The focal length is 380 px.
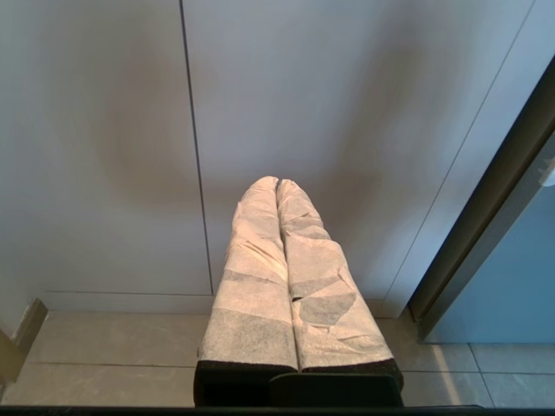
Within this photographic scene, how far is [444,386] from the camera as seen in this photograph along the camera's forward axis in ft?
3.251

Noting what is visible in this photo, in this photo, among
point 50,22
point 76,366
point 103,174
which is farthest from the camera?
point 76,366

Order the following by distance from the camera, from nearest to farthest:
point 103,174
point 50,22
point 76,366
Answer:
point 50,22
point 103,174
point 76,366

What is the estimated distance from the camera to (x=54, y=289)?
949 millimetres

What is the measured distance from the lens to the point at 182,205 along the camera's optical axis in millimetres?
751

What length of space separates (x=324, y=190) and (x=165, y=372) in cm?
62.4

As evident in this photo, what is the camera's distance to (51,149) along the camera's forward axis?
627 mm

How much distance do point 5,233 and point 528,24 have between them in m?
1.000

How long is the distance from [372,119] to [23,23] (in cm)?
52.5

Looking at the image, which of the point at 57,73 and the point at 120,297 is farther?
the point at 120,297

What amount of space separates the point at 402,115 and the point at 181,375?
0.792 m

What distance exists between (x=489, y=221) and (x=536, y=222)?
0.083 m

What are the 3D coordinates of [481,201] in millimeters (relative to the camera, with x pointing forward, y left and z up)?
(784, -400, 12)

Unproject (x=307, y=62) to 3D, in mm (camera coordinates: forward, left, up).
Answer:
(554, -42, 210)

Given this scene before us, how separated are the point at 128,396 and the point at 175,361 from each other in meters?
0.137

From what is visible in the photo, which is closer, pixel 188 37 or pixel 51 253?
pixel 188 37

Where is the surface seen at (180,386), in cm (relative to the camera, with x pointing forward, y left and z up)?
(92.1, 24.2, -44.7)

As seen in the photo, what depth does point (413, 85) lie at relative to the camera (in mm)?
593

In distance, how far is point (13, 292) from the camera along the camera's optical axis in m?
0.878

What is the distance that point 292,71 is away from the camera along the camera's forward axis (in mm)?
561

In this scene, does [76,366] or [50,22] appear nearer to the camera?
[50,22]

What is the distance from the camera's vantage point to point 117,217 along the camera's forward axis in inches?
29.99

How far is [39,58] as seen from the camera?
51.3cm
